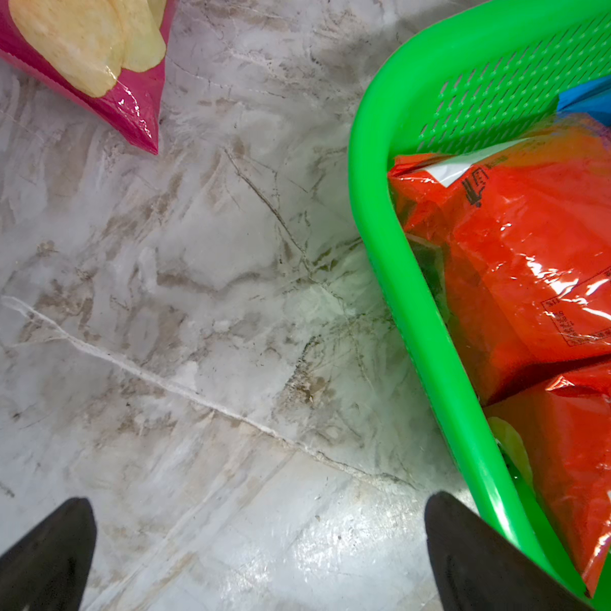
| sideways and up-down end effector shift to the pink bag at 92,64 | 8.9 cm left / 11.8 cm up |
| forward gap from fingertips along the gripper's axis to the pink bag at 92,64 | 16.0 cm |
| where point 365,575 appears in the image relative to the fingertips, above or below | below |
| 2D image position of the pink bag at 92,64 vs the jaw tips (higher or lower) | higher |
